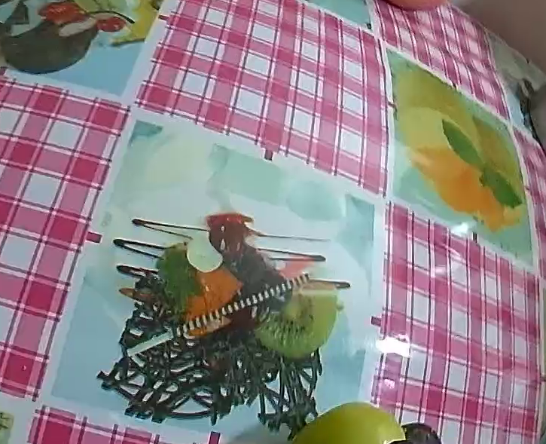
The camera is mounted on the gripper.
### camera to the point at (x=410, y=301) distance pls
20.0 centimeters

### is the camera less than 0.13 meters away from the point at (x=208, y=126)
no

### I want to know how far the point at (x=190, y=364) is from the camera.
15.1 centimeters

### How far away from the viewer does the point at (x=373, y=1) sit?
30.8 centimeters

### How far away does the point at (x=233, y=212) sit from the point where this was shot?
18.3 centimeters

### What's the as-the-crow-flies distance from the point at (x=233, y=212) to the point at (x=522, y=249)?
18.4 centimeters

